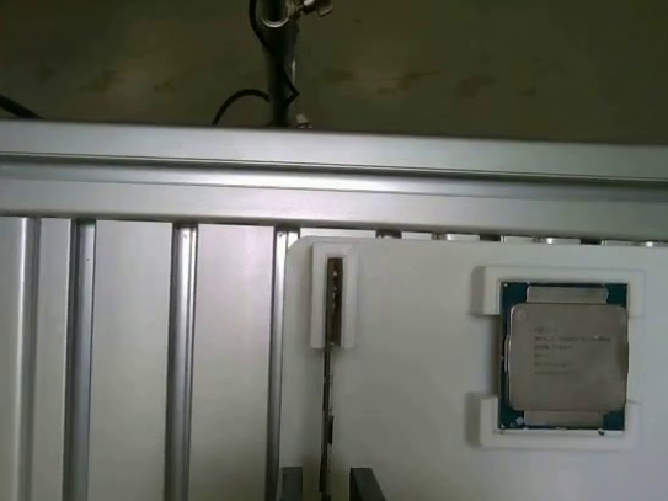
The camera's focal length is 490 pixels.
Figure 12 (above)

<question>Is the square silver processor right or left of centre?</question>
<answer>Right</answer>
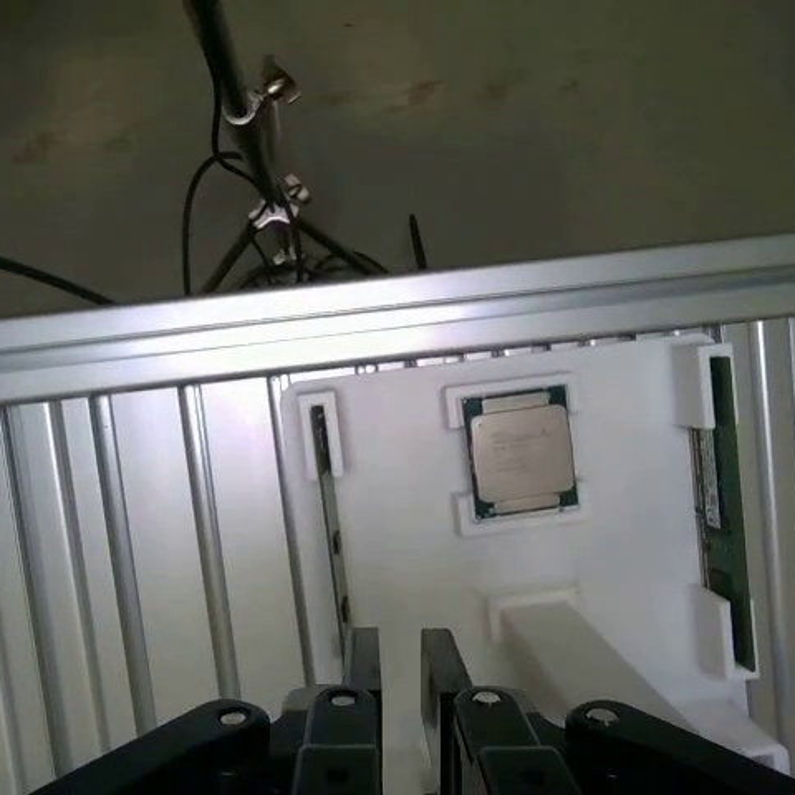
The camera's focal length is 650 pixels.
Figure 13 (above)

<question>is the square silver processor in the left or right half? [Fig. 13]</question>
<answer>Right</answer>
